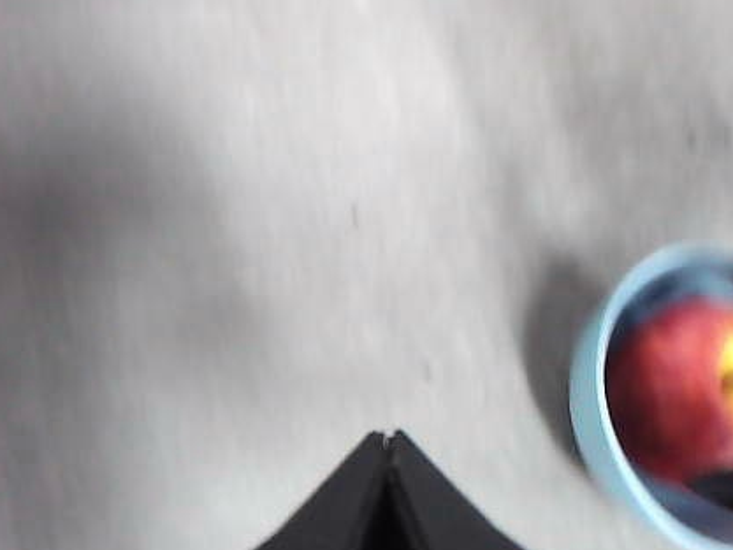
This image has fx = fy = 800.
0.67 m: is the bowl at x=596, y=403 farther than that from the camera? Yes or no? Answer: No
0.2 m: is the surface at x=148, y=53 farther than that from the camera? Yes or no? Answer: Yes
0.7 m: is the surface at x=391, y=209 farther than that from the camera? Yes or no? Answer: No
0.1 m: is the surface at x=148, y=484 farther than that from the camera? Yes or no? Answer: Yes
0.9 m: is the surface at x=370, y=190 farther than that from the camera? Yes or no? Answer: No
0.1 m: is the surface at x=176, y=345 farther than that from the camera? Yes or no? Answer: Yes
